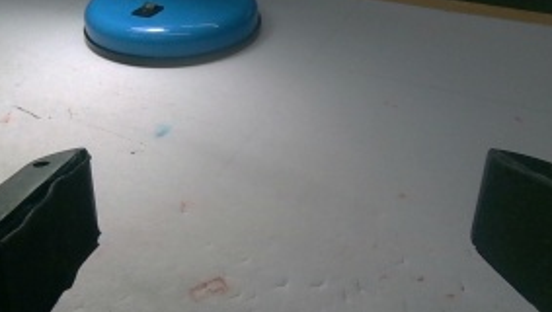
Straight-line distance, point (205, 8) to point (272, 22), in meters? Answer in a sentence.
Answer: A straight line from point (205, 8) to point (272, 22) would be 0.07 m long.
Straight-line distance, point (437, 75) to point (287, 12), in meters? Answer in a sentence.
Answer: A straight line from point (437, 75) to point (287, 12) would be 0.15 m long.
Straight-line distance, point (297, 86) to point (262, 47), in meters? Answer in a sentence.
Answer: A straight line from point (297, 86) to point (262, 47) would be 0.06 m long.
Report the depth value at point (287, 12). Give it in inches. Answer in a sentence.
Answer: Seen from the camera, point (287, 12) lies at a depth of 15 in.
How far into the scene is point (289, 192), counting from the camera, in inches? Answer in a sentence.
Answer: From the lens, point (289, 192) is about 8 in away.
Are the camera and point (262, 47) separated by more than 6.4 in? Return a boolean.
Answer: true
